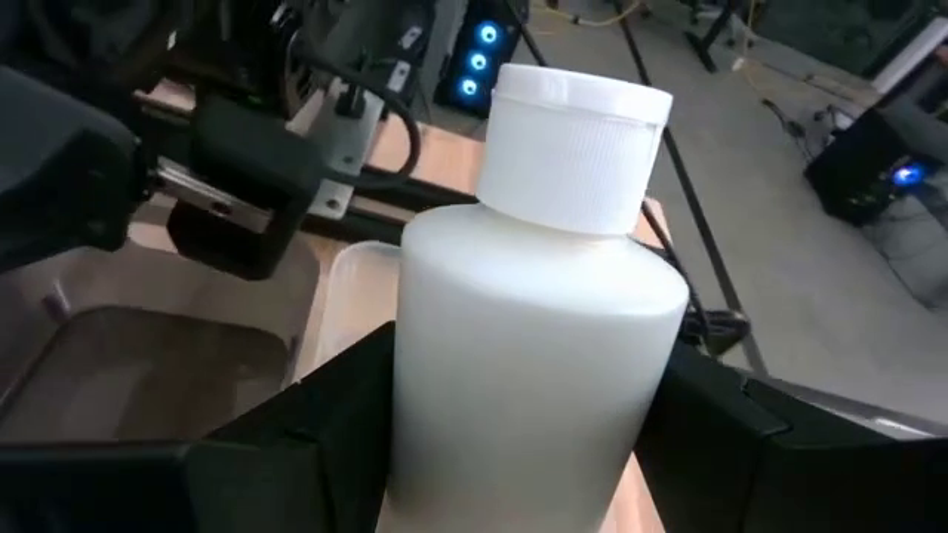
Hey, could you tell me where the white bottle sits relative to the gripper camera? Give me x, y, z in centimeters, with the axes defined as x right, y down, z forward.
(1.0, 0.6, 6.8)
